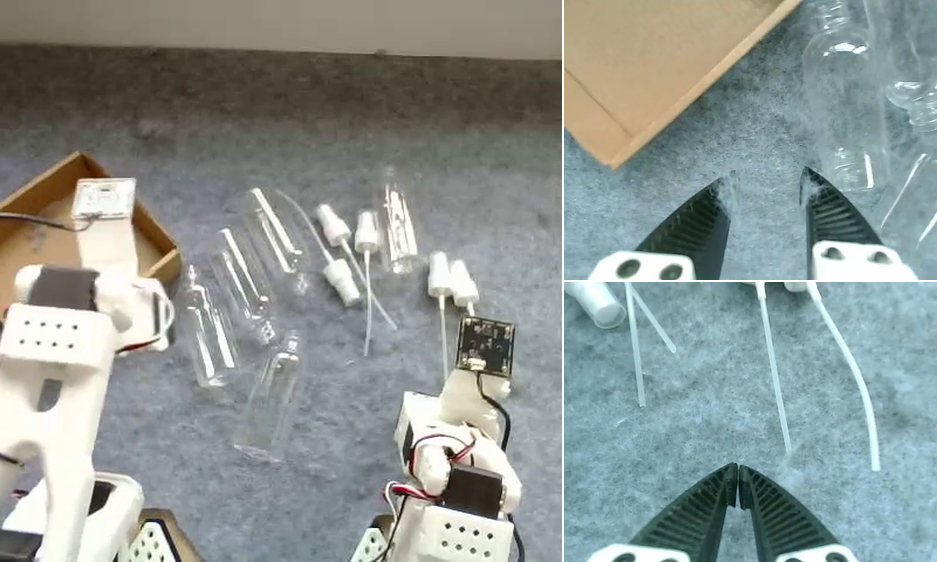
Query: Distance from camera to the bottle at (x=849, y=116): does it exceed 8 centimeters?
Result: Yes.
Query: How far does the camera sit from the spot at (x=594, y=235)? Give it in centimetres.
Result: About 20.9 centimeters.
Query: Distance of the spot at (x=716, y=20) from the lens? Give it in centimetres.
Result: 16.6 centimeters.
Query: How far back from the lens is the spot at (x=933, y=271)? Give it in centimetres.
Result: 21.7 centimeters or so.
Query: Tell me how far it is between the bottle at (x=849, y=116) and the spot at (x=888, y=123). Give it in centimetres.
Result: The distance is about 2.8 centimeters.
